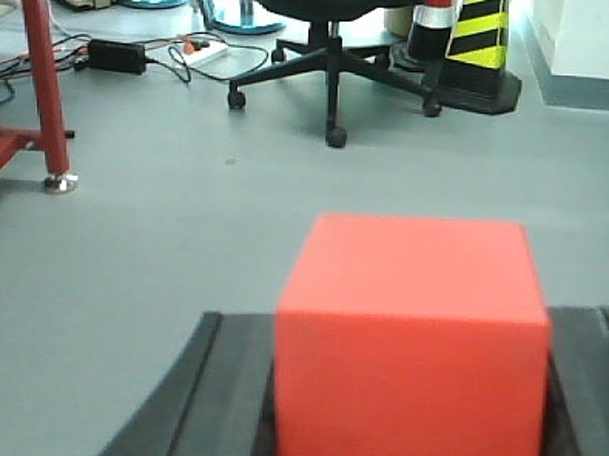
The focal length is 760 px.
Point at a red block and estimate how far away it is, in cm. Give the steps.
Pixel: (412, 352)
Opposite edges: (276, 370), (544, 385)
Size in pixels = √((544 − 276)² + (385 − 370)²) = 268 px
Actual size ≈ 3.1 cm
Depth = focal length × actual size ÷ size in pixels = 760 × 3.1 ÷ 268 = 8.8 cm
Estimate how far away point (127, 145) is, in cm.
211.5
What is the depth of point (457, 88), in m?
2.56
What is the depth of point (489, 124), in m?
2.42
